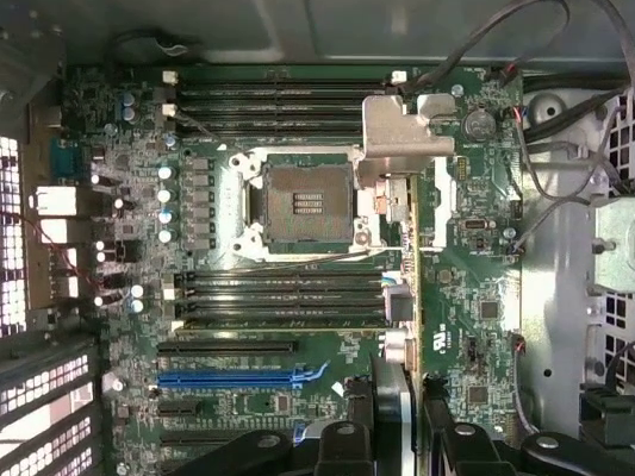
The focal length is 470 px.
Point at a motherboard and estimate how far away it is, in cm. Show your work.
Position in the image: (267, 267)
Edges: (57, 280), (518, 280)
Size in pixels = 518 - 57 = 461 px
Real size ≈ 29.9 cm
Depth = focal length * real size / size in pixels = 470 * 29.9 / 461 = 30.5 cm
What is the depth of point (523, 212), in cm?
31.6
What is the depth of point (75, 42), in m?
0.27
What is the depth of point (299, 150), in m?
0.31
